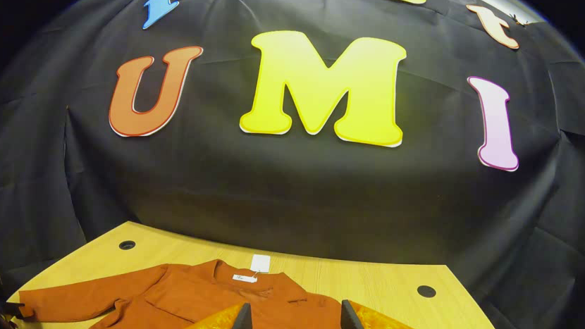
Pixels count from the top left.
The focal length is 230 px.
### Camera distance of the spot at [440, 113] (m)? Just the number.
0.462

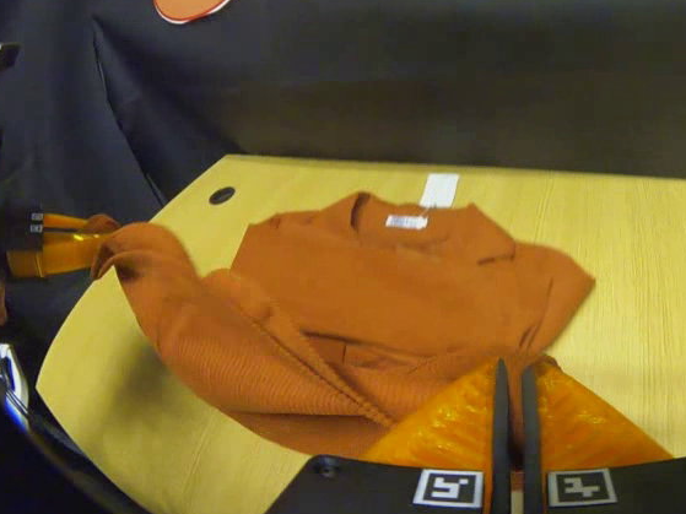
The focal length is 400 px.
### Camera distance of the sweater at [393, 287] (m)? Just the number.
0.421

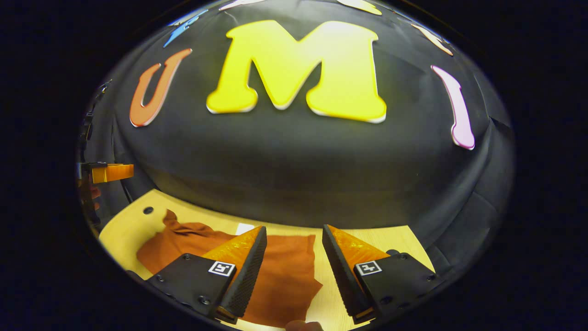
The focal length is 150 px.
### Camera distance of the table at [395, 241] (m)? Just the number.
0.346

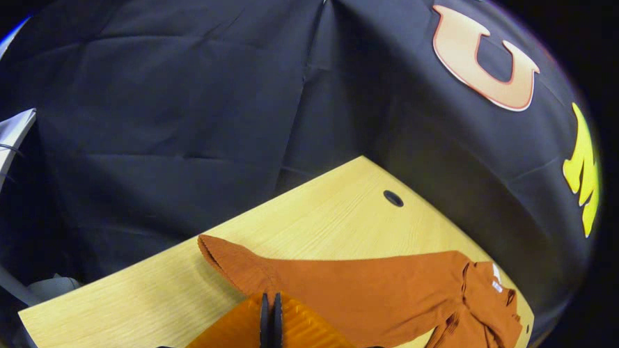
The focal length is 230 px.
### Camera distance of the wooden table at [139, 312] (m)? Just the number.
0.106

